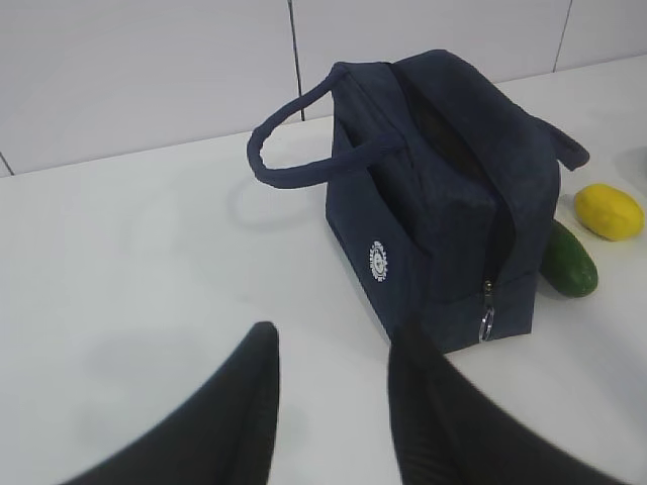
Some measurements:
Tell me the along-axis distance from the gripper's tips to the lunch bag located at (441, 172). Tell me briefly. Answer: Approximately 23.4 cm.
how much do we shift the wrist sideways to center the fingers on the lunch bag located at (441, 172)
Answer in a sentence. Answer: It's 7.7 cm right.
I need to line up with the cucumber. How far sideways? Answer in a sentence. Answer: I'd say 22.3 cm right.
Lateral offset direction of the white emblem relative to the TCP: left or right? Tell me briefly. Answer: From what I can see, right.
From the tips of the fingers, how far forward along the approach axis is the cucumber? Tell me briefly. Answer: Roughly 32.2 cm ahead of the tips.
